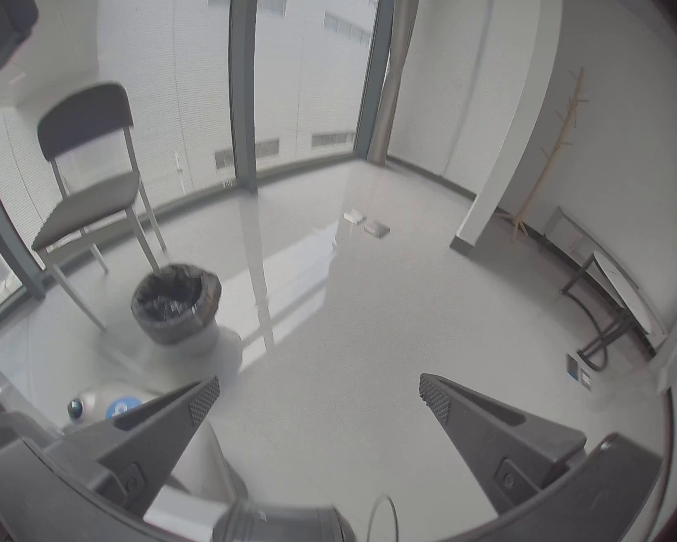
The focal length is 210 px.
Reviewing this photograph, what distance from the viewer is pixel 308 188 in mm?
1555

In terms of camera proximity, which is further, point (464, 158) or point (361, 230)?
point (464, 158)

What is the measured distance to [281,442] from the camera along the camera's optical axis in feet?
1.586

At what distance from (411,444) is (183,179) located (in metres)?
1.721

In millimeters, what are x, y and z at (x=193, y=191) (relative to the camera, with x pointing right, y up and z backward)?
(-948, 530, -1171)

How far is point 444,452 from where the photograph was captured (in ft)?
1.699

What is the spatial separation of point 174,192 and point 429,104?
2470mm

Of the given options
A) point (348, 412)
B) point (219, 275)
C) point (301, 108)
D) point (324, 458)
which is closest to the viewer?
point (324, 458)

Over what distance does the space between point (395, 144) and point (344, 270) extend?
205.3 centimetres

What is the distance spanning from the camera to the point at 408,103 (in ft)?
6.302

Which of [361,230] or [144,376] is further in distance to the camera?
[361,230]

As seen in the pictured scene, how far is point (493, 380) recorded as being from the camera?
2.350ft

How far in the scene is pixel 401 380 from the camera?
0.681m

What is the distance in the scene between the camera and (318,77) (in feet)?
4.542

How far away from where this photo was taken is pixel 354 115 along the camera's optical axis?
1.992 meters

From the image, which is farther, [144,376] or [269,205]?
[269,205]

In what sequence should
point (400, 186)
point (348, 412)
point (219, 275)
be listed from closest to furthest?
point (348, 412) < point (219, 275) < point (400, 186)

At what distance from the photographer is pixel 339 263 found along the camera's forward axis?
1.035m

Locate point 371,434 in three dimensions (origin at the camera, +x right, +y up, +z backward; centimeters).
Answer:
(10.8, -48.3, -54.1)

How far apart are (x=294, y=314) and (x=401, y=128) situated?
2397 mm

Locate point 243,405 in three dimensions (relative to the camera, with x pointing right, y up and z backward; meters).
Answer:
(-0.275, -0.401, -0.532)

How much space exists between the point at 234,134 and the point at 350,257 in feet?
3.604

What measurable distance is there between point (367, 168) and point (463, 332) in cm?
186.0
